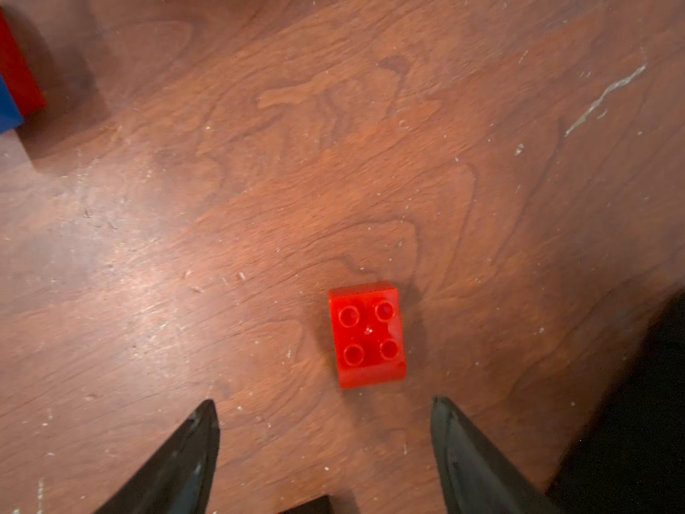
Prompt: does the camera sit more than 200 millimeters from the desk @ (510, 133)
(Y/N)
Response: N.

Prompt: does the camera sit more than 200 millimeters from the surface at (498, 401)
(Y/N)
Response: N.

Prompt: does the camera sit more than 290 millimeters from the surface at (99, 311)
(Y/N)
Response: N.

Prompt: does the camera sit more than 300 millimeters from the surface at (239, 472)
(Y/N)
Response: N.

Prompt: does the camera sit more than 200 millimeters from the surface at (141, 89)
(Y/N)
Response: N.

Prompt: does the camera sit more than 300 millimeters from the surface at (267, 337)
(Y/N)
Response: N.

